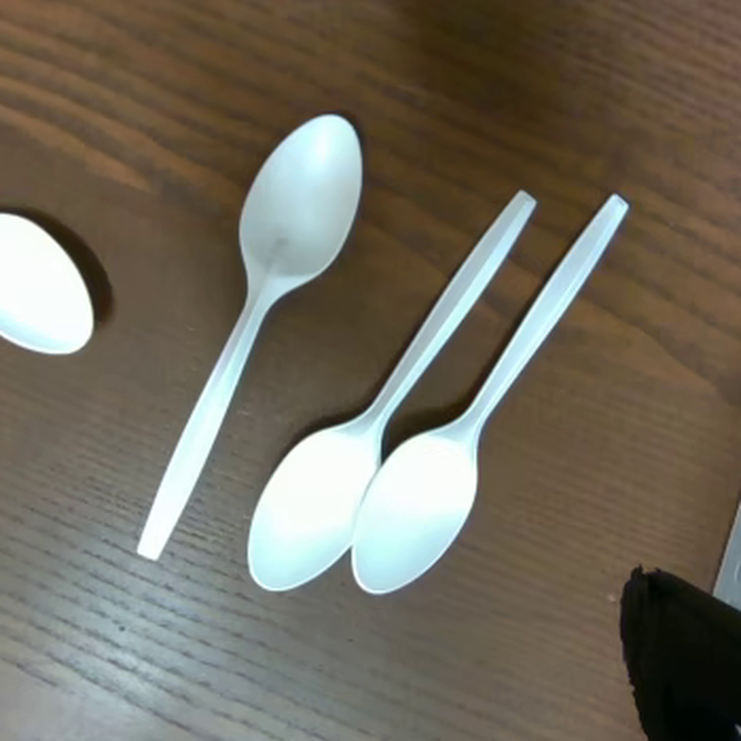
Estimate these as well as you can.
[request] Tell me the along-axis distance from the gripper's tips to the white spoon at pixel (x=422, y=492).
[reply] Roughly 12.5 cm ahead of the tips.
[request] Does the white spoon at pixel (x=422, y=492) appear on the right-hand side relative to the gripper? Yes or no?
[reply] Yes.
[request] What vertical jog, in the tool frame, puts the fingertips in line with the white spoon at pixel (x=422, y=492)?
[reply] Move 7.3 cm down.
